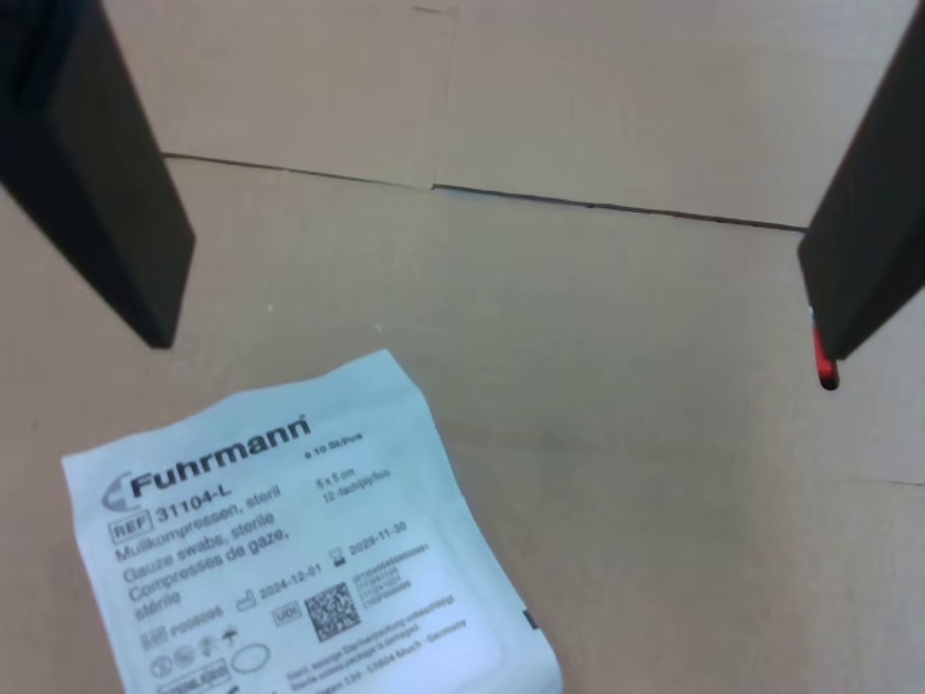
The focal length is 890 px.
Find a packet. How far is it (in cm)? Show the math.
Location: (310, 557)
Edge pixels: (108, 636), (473, 520)
Size in pixels = √((473 - 108)² + (636 - 520)²) = 383 px
True size ≈ 7.0 cm
Depth = focal length × true size / size in pixels = 890 × 7.0 / 383 = 16.3 cm
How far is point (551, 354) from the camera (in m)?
0.230
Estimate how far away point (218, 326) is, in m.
0.226
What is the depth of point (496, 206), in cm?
25.4
